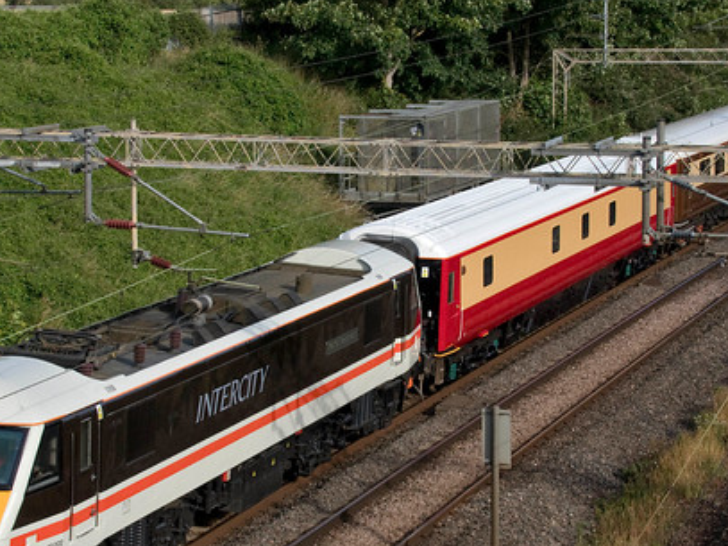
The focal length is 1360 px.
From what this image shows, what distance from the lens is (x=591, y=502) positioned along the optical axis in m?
17.7

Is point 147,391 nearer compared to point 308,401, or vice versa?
point 147,391

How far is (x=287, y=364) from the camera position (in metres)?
17.0

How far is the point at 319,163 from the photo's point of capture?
38277 mm

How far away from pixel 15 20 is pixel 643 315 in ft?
68.4

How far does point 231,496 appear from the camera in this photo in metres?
16.5

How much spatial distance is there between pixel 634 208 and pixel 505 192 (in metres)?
4.40

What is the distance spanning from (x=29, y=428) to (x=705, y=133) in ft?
80.6

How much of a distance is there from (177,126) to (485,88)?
13.8 metres

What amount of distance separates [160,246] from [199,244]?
3.17 feet

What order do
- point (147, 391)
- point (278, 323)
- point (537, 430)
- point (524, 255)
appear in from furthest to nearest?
point (524, 255) > point (537, 430) > point (278, 323) > point (147, 391)

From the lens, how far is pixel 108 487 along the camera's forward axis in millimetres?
13662

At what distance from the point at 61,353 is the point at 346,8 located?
28.3 metres

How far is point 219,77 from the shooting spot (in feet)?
133

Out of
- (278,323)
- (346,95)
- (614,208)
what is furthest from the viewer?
(346,95)

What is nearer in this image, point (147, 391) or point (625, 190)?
point (147, 391)

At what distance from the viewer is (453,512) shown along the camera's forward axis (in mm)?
17263

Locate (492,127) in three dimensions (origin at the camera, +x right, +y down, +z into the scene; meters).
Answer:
(3.89, -4.37, 41.38)

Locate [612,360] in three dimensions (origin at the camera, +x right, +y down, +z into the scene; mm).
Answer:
(4436, 1564, 24211)

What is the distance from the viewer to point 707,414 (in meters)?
20.8

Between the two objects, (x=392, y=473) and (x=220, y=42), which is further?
(x=220, y=42)

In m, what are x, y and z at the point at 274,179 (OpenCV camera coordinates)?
(-2.33, -2.41, 35.69)

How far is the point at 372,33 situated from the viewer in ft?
134
